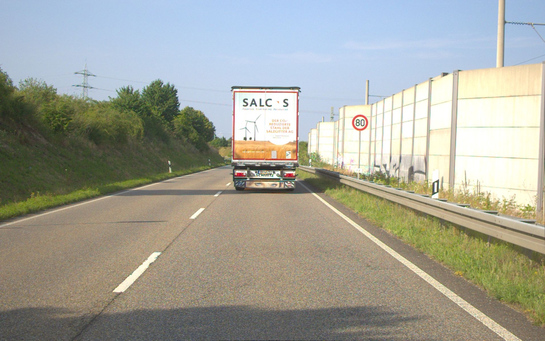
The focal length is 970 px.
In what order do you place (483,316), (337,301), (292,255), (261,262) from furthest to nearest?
(292,255) → (261,262) → (337,301) → (483,316)

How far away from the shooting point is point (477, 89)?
3415 cm

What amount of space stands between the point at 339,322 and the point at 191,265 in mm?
4664

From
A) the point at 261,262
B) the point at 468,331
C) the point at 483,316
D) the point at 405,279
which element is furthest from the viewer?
the point at 261,262

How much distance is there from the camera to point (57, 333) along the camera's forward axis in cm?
817

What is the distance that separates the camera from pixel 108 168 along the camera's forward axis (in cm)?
5451

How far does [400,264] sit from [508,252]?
4.95ft

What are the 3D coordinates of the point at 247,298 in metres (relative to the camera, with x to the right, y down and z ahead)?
(-0.25, 1.39, 10.36)

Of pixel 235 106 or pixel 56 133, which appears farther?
pixel 56 133

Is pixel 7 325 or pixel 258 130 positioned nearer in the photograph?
pixel 7 325

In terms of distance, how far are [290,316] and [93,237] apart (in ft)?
28.2

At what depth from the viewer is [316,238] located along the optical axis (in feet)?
57.4

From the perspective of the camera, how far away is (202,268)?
508 inches

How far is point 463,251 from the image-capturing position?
14.5 m

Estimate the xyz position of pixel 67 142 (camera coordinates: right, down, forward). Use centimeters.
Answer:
(-1107, -131, 5314)

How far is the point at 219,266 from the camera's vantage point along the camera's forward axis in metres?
13.2

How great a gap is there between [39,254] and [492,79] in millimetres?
22420

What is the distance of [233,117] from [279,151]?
212cm

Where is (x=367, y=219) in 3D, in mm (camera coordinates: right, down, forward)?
(2251, 1215, 22644)

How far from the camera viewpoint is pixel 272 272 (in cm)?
1259

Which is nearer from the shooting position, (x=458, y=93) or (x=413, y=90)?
(x=458, y=93)

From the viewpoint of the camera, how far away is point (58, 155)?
46380mm

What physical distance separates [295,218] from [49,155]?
2470cm
